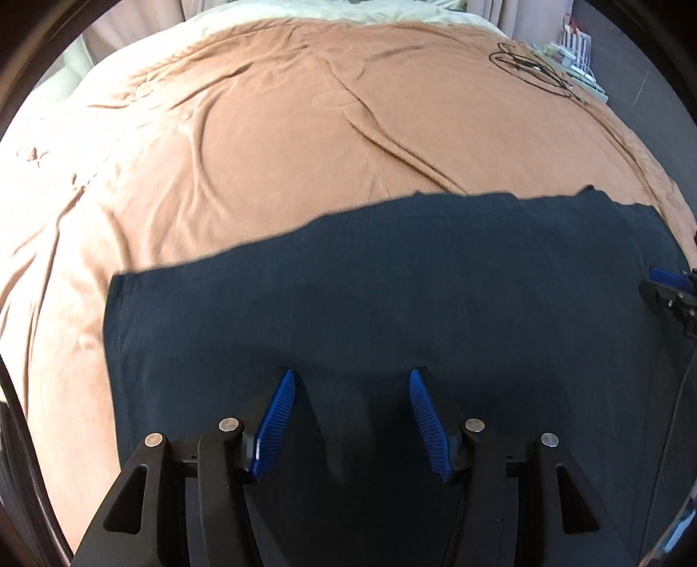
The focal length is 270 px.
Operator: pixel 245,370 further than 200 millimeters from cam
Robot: no
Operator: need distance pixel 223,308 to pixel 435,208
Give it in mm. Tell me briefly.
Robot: The distance is about 130 millimeters.
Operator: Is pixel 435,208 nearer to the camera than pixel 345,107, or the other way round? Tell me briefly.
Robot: Pixel 435,208.
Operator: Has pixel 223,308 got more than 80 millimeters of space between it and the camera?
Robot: yes
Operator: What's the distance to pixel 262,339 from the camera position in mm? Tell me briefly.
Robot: Depth: 121 millimeters.
